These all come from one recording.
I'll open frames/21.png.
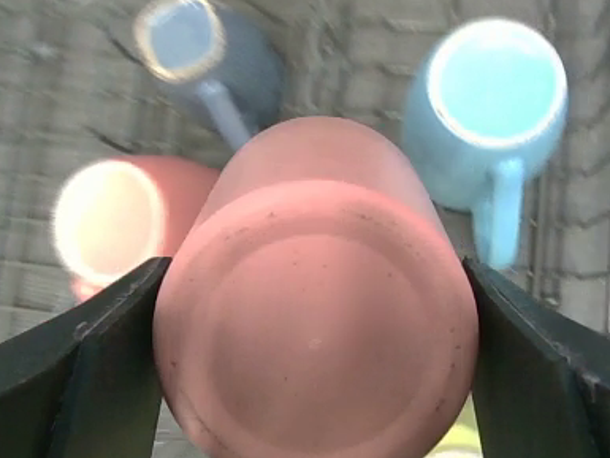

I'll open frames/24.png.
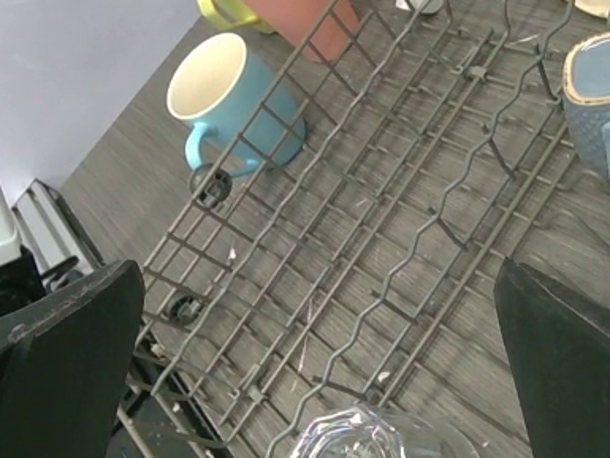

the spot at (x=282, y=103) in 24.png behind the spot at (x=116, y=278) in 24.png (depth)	377 mm
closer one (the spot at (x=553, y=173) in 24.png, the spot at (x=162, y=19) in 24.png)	the spot at (x=553, y=173) in 24.png
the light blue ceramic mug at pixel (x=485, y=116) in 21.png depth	257 mm
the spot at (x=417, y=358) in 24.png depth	398 mm
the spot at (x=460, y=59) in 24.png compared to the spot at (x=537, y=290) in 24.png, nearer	the spot at (x=537, y=290) in 24.png
